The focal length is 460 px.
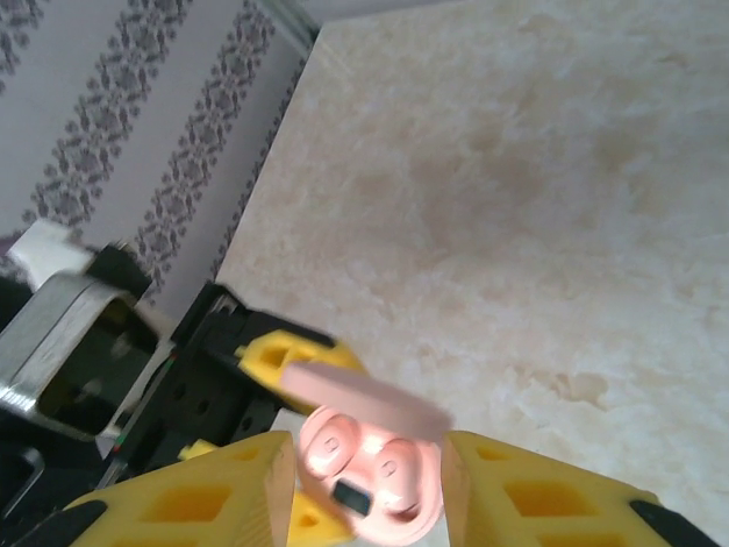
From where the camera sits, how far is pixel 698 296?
34.9 centimetres

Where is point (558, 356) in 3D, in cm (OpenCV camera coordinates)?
(16.7, 7.1, 39.0)

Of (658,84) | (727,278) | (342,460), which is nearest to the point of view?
(342,460)

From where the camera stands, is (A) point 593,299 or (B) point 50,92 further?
(B) point 50,92

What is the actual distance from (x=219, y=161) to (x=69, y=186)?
22.0 cm

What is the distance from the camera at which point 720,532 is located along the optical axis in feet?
0.98

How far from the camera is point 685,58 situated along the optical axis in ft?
1.35

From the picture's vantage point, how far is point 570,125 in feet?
1.48

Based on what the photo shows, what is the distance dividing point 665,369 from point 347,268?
1.099 feet

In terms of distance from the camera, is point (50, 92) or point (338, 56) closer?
point (50, 92)

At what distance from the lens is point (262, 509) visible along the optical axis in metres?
0.07

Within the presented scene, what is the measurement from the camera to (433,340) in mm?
459

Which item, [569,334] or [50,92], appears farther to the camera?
[50,92]

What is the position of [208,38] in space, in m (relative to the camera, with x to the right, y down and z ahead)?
(-0.230, -0.346, 0.675)

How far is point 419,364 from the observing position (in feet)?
1.51

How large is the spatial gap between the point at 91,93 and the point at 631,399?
677 millimetres

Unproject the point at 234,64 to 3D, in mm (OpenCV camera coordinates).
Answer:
(-203, -326, 714)

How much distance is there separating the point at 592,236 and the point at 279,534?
1.314 feet

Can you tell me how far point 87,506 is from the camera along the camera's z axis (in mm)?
62

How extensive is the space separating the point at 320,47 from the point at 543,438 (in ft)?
2.12

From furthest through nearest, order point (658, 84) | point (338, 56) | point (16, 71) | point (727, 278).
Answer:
point (338, 56) → point (16, 71) → point (658, 84) → point (727, 278)

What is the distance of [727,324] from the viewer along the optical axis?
334mm

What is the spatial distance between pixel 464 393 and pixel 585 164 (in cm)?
24.5
